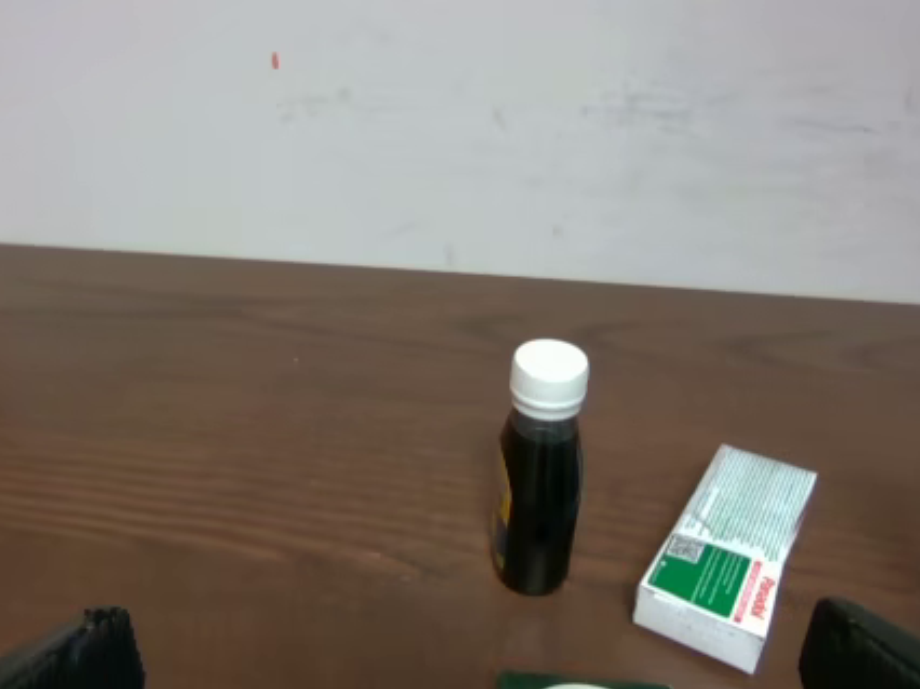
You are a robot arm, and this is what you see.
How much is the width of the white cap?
28 mm
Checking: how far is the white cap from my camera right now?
267 mm
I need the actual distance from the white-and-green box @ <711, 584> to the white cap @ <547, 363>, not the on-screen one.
115 mm
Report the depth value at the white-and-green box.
287 mm
